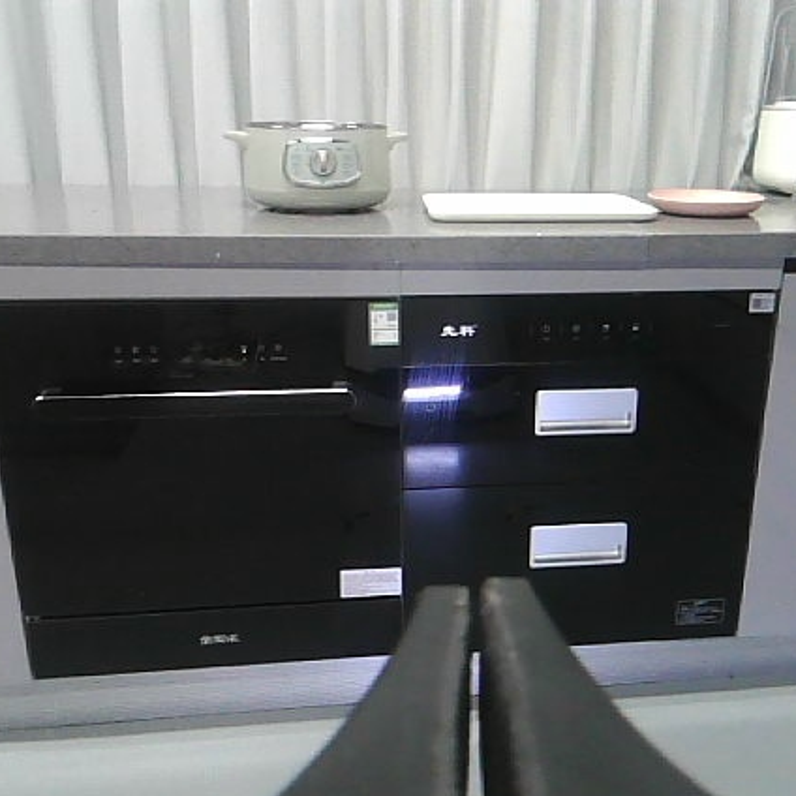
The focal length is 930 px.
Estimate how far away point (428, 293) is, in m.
1.369
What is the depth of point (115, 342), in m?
1.333
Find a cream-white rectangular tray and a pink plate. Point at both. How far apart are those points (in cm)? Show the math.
Cream-white rectangular tray: pixel (459, 207), depth ≈ 159.0 cm
Pink plate: pixel (684, 201), depth ≈ 153.8 cm
Offset in the image plane ≈ 37.2 cm
Depth offset = 159.0 - 153.8 = 5.2 cm
Total distance = sqrt(offset in the image plane^2 + depth offset^2) = sqrt(37.2^2 + 5.2^2) = 37.6 cm
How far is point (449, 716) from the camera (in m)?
0.084
